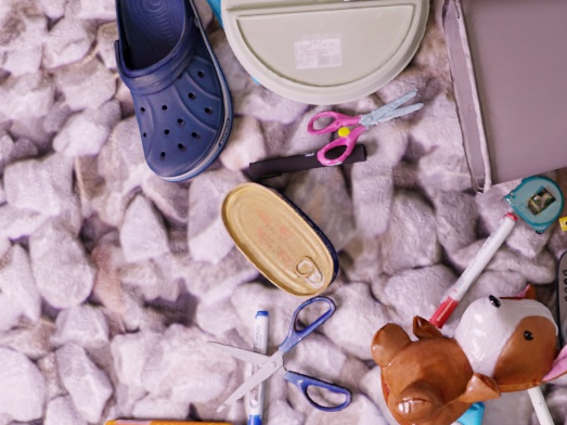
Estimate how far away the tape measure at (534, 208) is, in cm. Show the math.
Opposite edges: (519, 182), (556, 221)
True size parallel to the image plane ≈ 5.7 cm
Size in the image = √((556 − 519)² + (221 − 182)²) = 54 px
Focal length ≈ 990 px
Distance = focal length × true size ÷ size in the image = 990 × 5.7 ÷ 54 = 104.5 cm
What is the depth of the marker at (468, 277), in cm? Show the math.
Opposite edges: (514, 214), (434, 325)
True size parallel to the image plane ≈ 14.6 cm
Size in the image = √((514 − 434)² + (325 − 214)²) = 137 px
Distance = focal length × true size ÷ size in the image = 990 × 14.6 ÷ 137 = 105.5 cm
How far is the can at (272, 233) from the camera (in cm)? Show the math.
Opposite edges: (230, 190), (327, 288)
True size parallel to the image plane ≈ 15.0 cm
Size in the image = √((327 − 230)² + (288 − 190)²) = 138 px
Distance = focal length × true size ÷ size in the image = 990 × 15.0 ÷ 138 = 107.6 cm
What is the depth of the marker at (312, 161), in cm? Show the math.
Opposite edges: (245, 174), (366, 149)
True size parallel to the image plane ≈ 13.6 cm
Size in the image = √((366 − 245)² + (174 − 149)²) = 124 px
Distance = focal length × true size ÷ size in the image = 990 × 13.6 ÷ 124 = 108.6 cm
